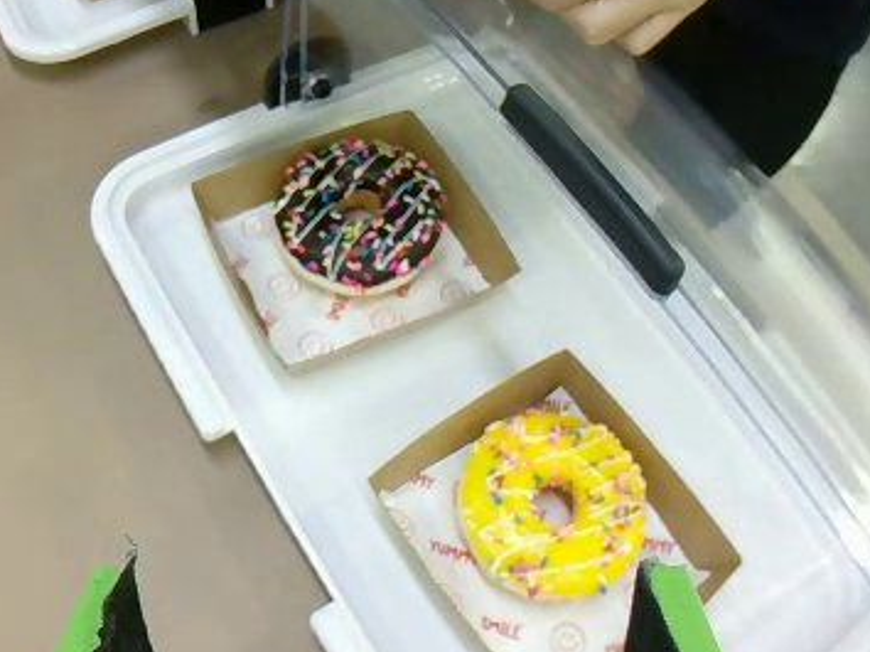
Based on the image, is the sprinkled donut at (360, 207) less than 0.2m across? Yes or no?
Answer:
Yes.
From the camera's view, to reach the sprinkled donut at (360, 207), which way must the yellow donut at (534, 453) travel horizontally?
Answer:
Left.
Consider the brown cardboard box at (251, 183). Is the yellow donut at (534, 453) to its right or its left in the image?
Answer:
Right.
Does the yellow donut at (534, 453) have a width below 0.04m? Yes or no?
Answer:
No.
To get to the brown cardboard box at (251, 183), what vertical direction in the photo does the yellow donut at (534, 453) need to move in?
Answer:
Up.
